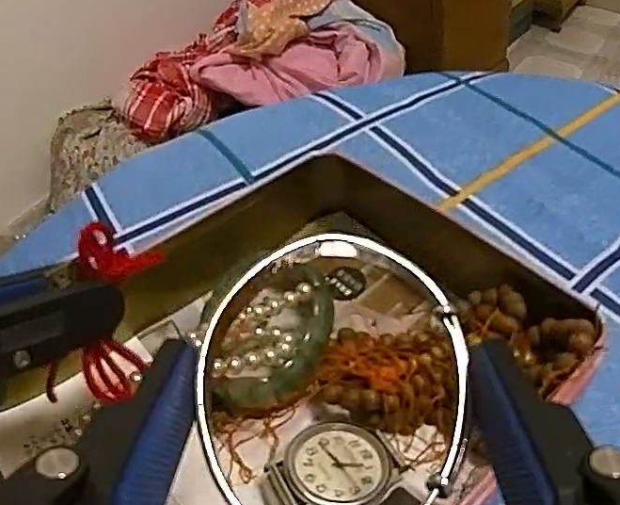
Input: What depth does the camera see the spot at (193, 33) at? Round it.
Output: 129cm
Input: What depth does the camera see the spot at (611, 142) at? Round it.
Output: 29cm
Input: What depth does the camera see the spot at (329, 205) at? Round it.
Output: 27cm
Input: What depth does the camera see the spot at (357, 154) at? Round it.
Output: 31cm
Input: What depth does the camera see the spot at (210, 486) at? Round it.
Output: 19cm
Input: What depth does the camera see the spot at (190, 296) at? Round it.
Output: 25cm
